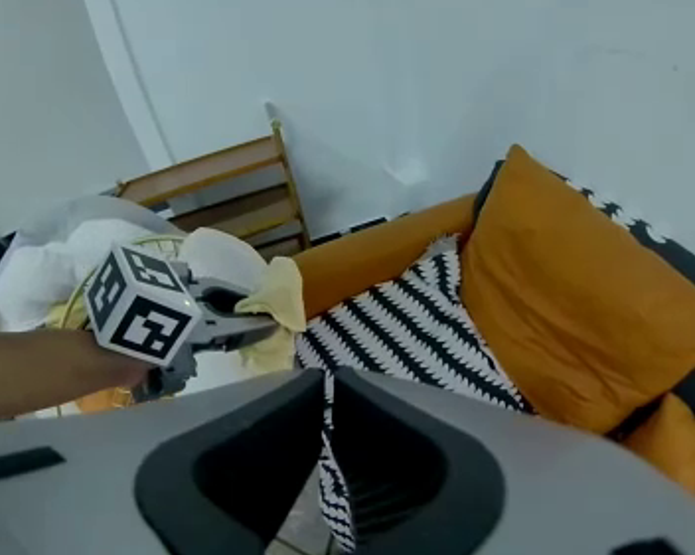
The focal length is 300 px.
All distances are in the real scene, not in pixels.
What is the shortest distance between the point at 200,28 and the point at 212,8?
0.271 ft

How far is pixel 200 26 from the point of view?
2.435ft

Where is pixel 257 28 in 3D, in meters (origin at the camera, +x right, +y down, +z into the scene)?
(-0.323, -0.878, 0.807)

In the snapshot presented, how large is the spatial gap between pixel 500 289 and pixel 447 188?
23.46 inches

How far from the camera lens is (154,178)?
0.969 meters

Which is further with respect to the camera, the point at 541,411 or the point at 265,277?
the point at 541,411

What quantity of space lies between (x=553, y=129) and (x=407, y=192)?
0.726 metres

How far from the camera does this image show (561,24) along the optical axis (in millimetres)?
389

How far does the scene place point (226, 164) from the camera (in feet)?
2.999

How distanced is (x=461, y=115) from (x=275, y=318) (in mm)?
853

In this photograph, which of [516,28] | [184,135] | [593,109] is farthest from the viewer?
[184,135]

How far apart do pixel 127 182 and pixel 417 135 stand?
1236 millimetres

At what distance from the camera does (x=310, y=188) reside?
4.355 feet

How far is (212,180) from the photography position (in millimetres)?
854

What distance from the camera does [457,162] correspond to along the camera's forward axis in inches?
37.32

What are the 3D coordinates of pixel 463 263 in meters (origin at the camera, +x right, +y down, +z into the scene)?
(0.282, -0.029, 0.705)

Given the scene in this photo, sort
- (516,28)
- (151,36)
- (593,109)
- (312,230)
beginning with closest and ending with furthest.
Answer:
(593,109) < (516,28) < (151,36) < (312,230)

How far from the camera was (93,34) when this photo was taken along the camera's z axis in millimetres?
688

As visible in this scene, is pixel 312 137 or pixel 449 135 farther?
pixel 312 137

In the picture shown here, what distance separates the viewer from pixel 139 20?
25.81 inches

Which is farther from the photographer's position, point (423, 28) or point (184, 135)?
point (184, 135)

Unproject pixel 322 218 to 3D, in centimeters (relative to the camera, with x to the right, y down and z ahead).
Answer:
(-12.4, -29.5, 146.1)

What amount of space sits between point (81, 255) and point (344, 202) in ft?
3.673
